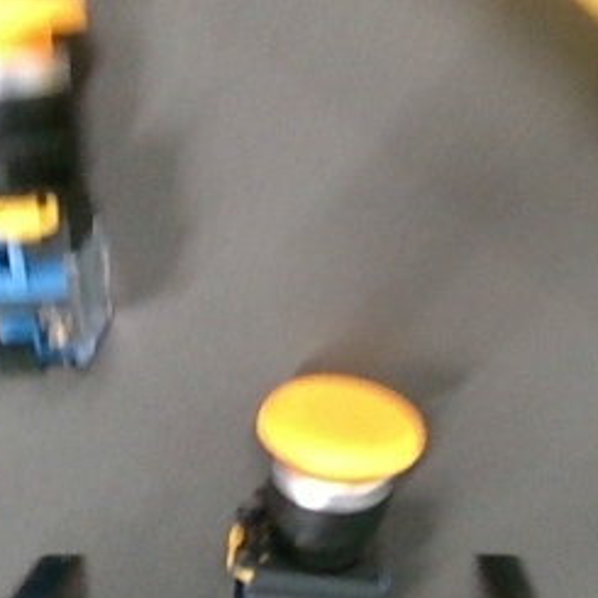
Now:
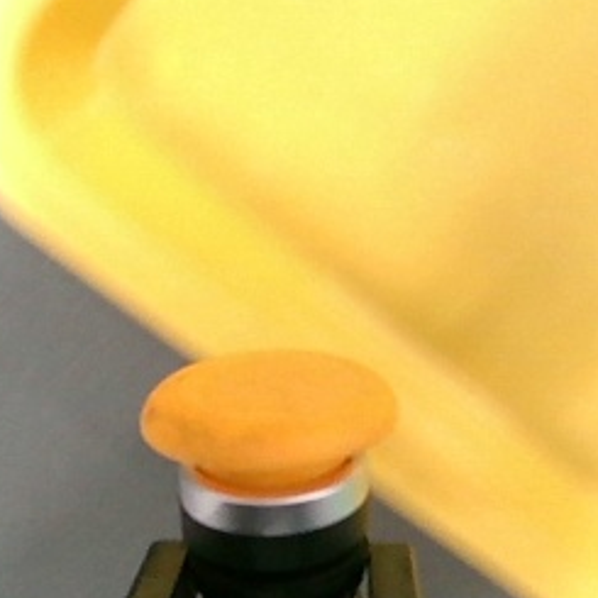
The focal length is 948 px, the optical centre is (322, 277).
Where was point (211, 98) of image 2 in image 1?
out of view
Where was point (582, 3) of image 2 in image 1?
out of view
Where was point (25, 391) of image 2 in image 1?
out of view
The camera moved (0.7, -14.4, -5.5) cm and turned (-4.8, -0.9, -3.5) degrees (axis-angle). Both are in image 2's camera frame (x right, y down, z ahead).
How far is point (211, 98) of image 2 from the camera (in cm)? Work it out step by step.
Same point in image 1: out of view, so can't triangulate
Depth ~ 21.9 cm
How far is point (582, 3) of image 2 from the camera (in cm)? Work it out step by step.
Same point in image 1: out of view, so can't triangulate
Depth ~ 21.4 cm
